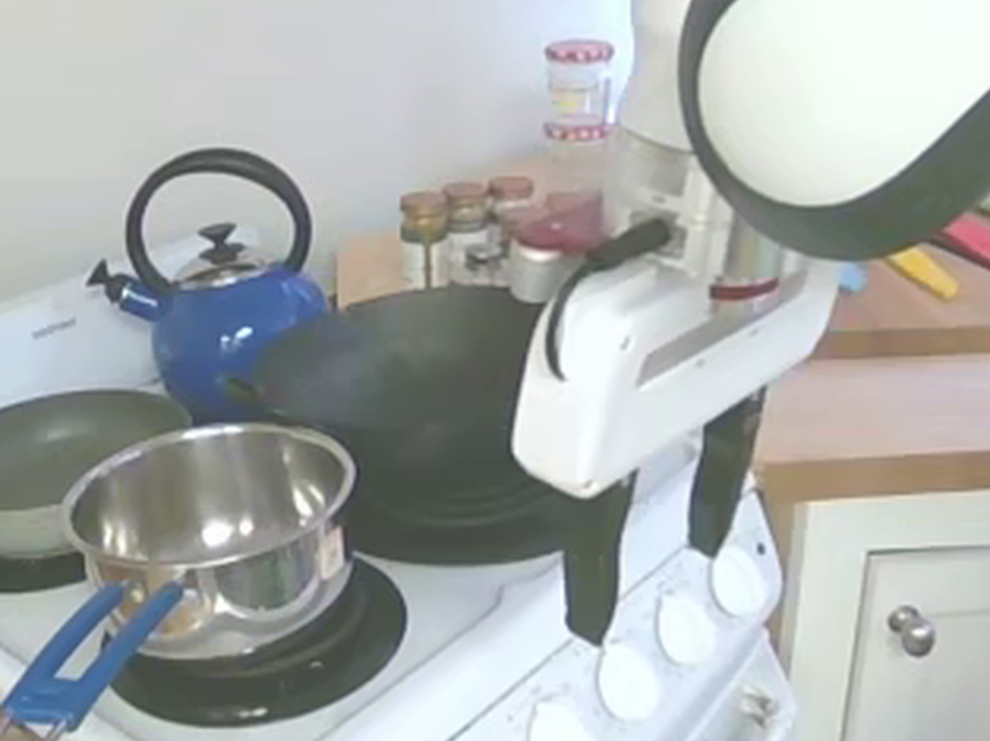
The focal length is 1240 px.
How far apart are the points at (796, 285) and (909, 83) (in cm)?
24.6
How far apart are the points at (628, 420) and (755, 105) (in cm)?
16.8
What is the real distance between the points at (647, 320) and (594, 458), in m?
0.056
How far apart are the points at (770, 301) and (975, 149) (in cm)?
22.5
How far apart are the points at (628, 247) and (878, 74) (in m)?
0.152
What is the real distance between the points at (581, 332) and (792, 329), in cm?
15.3
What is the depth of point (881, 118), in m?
0.321
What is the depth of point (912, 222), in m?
0.337
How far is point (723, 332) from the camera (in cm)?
51.1
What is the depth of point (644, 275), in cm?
47.3
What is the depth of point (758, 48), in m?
0.338
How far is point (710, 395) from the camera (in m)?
0.521
